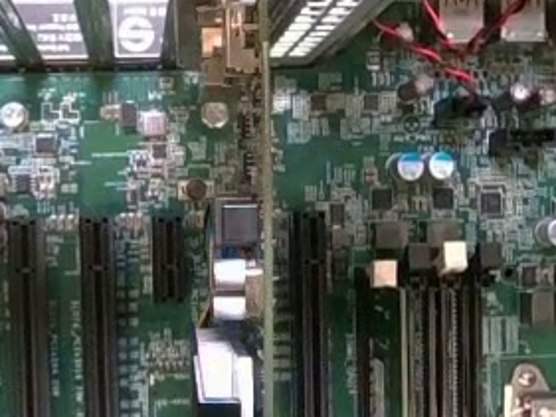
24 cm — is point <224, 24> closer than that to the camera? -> Yes
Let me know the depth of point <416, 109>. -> About 23.8 cm
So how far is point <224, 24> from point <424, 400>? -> About 12.9 cm
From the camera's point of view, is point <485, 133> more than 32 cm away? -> No
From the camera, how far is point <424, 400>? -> About 23.7 cm
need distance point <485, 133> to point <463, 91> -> About 1.4 cm
